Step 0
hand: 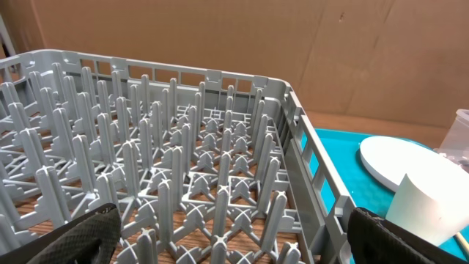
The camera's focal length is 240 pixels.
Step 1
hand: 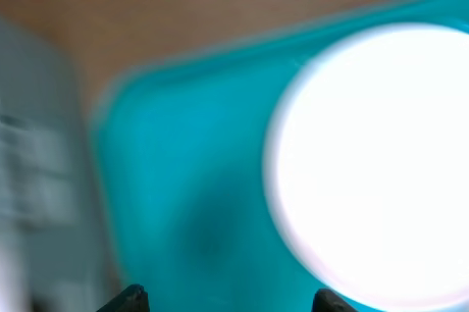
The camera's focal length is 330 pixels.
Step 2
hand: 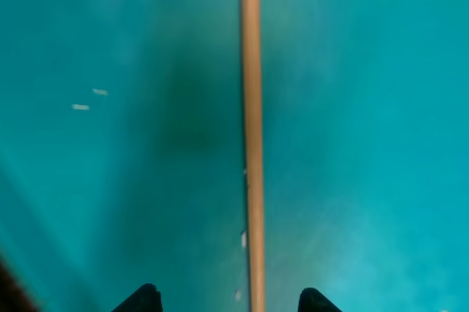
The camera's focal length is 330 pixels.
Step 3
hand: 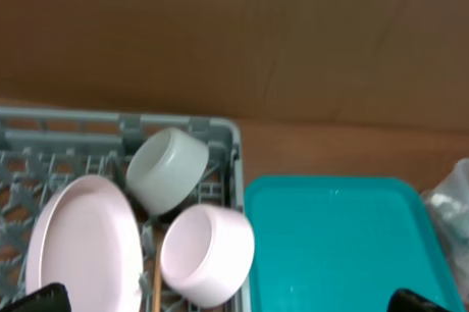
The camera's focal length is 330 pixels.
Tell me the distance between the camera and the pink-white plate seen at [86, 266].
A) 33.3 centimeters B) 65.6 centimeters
A) 33.3 centimeters
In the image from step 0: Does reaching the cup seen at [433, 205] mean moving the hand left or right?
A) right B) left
A) right
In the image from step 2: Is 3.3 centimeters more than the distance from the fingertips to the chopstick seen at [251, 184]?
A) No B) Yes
A) No
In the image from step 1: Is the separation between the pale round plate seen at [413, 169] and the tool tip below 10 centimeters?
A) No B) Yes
A) No
